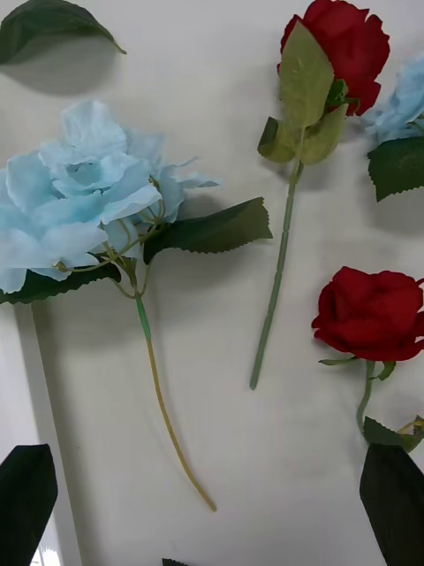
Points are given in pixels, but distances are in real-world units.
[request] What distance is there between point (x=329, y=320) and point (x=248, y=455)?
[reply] 12.4cm.
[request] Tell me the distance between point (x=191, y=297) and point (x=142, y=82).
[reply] 19.3cm.
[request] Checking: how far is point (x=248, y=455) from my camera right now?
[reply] 27.1cm.
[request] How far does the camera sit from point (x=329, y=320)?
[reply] 27.4cm.
